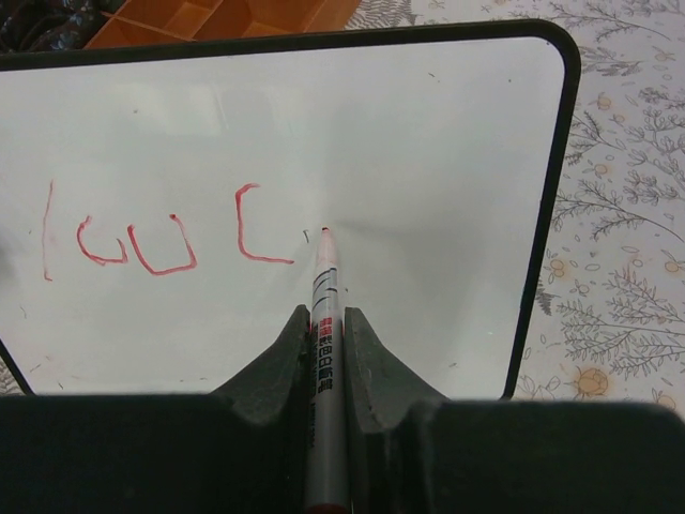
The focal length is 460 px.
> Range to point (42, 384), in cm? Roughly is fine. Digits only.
28
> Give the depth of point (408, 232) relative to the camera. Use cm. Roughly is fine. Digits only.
21
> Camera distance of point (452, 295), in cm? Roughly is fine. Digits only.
23
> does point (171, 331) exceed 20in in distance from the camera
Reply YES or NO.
NO
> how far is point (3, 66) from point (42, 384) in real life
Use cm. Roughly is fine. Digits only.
19
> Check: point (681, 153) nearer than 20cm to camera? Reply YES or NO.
NO
